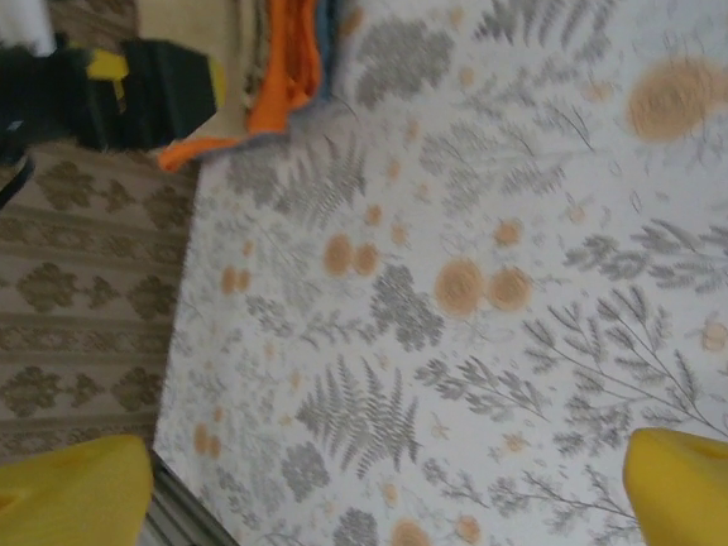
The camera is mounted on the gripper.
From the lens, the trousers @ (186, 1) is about 0.599 meters away.
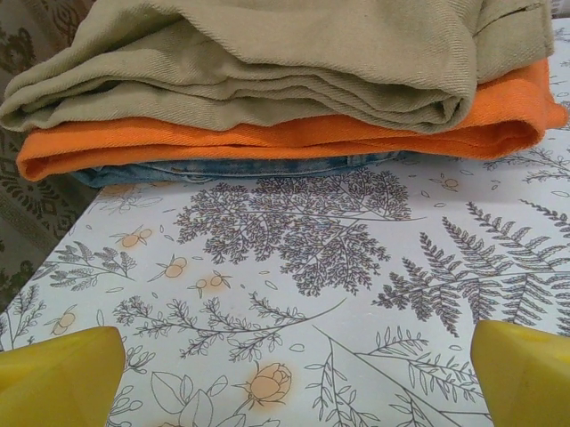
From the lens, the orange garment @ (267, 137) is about 0.212 meters away.
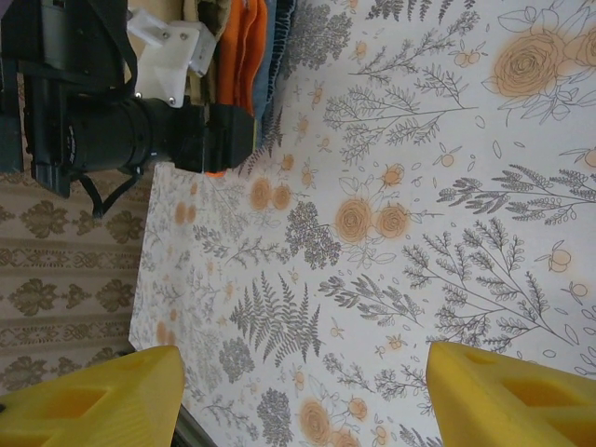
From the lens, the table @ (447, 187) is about 0.269 meters away.
